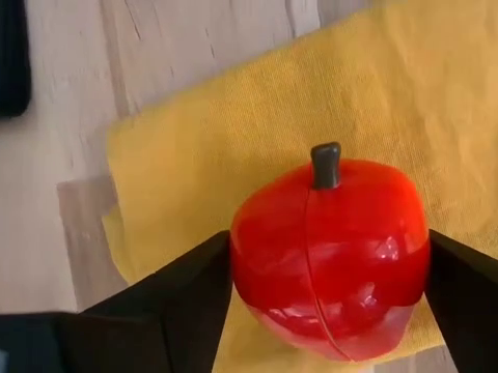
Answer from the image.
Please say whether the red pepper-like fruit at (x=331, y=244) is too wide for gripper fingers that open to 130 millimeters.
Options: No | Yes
No

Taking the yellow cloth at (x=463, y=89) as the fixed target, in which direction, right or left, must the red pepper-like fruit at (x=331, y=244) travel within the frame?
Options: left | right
right

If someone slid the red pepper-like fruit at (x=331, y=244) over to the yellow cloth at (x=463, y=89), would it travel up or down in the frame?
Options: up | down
up

